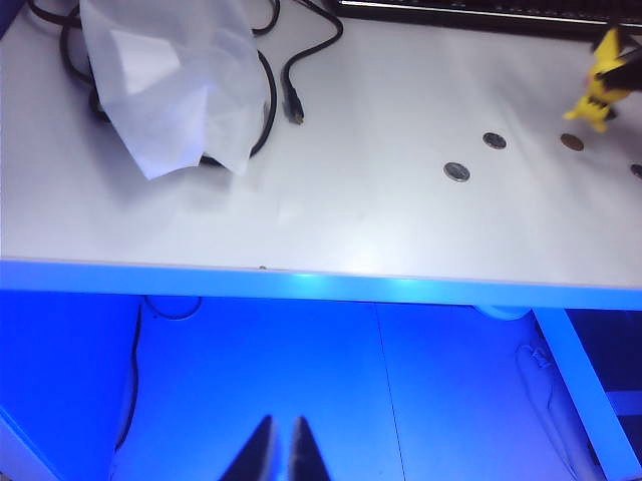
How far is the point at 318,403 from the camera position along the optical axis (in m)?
0.344

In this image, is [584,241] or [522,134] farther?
[522,134]

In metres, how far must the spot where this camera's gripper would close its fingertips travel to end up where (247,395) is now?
0.260

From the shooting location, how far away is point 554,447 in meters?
0.357

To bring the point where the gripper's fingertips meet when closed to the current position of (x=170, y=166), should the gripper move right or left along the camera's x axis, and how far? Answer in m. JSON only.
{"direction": "left", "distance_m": 0.075}

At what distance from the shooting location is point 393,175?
301 millimetres

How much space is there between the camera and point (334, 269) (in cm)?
24.2

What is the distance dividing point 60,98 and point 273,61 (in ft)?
0.501

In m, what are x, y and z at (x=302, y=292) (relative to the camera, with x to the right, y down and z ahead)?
(-0.013, 0.024, 0.218)

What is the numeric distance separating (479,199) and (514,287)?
0.078m

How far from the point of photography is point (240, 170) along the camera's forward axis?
0.258m

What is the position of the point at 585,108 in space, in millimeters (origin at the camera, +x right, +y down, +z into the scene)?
(199, -103, 356)

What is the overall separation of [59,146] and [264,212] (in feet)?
0.391

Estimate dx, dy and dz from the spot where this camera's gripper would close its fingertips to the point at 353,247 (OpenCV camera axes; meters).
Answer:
(0.023, -0.035, 0.160)

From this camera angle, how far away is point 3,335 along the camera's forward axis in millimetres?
209

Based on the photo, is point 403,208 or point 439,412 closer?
point 403,208

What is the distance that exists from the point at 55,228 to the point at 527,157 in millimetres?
315

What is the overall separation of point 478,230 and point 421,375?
14.9cm

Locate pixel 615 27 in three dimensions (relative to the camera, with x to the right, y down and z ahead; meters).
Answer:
(0.209, -0.157, 0.333)

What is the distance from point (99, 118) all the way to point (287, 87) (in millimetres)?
127

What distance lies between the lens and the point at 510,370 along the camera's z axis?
1.293ft

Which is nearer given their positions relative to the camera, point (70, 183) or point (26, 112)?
point (70, 183)

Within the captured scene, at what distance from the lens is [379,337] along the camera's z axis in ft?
1.287

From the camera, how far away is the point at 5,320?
20.9 centimetres

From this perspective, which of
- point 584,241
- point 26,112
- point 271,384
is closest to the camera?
point 26,112

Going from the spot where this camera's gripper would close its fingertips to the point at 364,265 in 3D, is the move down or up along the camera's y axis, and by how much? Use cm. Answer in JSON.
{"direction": "up", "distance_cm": 2.5}

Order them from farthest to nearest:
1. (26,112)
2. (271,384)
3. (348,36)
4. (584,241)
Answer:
(348,36) > (271,384) > (584,241) > (26,112)
